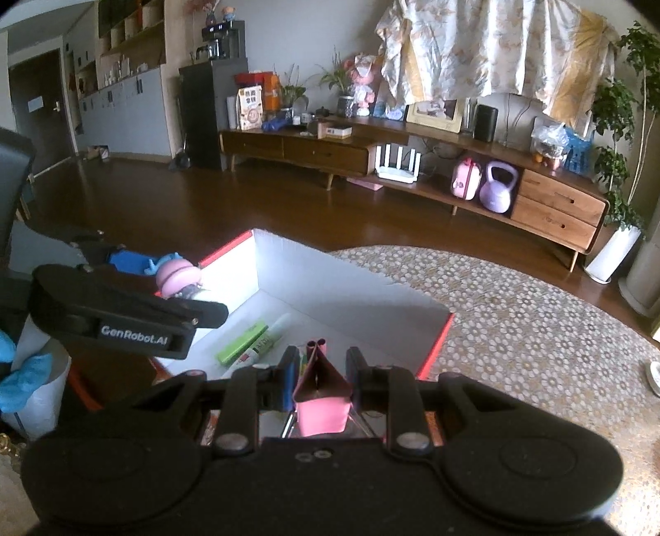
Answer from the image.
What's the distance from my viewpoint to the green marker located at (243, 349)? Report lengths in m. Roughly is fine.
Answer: 0.36 metres
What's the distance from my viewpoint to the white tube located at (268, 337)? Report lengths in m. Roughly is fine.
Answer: 0.37 metres
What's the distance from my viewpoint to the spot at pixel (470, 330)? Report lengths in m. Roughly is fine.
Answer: 0.40 metres
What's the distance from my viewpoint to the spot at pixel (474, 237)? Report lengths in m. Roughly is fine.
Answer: 1.51 metres
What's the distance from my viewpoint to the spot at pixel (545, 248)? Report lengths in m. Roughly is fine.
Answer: 1.46 metres
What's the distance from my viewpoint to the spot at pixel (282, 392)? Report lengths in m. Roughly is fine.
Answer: 0.10 metres
